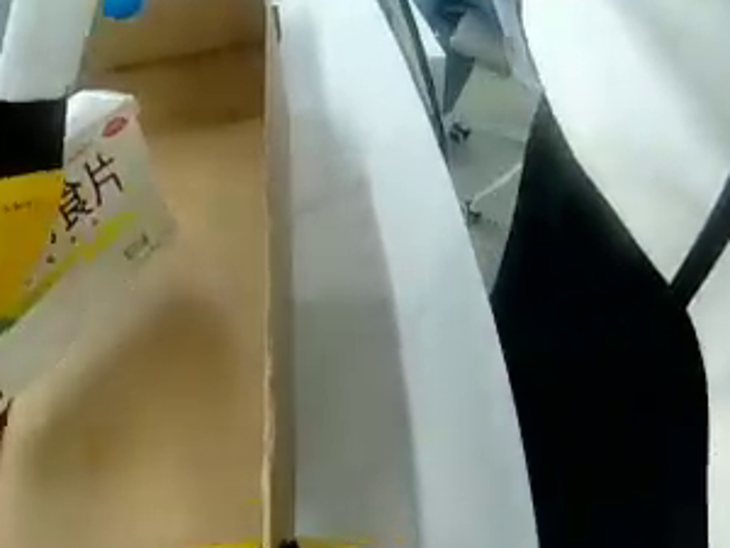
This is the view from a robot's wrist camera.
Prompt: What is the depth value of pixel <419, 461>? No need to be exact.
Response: The depth of pixel <419, 461> is 7 inches.

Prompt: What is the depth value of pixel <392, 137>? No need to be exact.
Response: The depth of pixel <392, 137> is 11 inches.

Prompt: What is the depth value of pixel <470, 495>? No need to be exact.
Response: The depth of pixel <470, 495> is 6 inches.

